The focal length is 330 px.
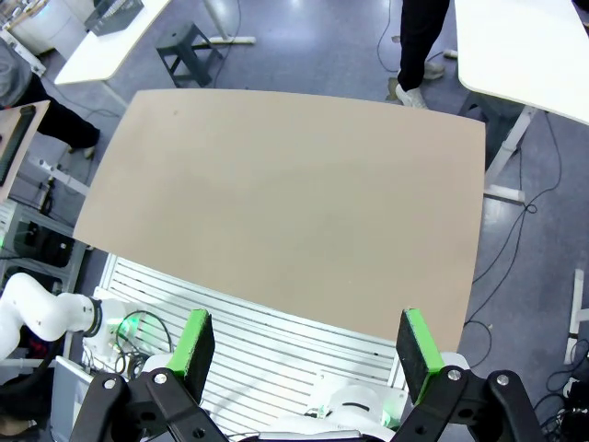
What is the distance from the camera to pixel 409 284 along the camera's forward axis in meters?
0.70

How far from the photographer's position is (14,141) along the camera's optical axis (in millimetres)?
1291

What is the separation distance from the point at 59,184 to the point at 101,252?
86.0cm

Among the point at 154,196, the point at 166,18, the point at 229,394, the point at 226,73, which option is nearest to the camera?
the point at 229,394

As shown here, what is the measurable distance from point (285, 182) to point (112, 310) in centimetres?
67.9

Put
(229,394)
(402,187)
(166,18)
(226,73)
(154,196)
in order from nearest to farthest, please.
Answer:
1. (402,187)
2. (229,394)
3. (154,196)
4. (226,73)
5. (166,18)

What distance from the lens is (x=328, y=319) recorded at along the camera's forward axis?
0.72 m

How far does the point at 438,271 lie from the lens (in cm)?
69.8

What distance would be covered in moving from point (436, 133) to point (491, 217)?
39.62 inches

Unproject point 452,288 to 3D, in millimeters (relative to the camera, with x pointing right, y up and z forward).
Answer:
(347, -136, 679)

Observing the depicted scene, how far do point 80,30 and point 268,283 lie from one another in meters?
3.12

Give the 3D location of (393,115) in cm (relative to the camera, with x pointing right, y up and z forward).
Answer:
(26.2, 30.0, 84.0)

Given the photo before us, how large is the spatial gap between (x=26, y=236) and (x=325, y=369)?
2.24 metres

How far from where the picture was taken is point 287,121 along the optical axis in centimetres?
90.6

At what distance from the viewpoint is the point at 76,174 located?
7.539 ft

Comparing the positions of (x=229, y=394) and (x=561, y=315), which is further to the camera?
(x=561, y=315)

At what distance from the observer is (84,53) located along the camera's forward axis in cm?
137.7

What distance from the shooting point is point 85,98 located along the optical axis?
2.61 meters

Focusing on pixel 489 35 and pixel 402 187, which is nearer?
pixel 402 187

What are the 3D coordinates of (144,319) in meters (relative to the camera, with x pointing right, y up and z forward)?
(-0.485, -0.298, 0.974)

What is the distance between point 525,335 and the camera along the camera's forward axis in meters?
1.32

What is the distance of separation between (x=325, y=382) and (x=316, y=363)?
0.06m
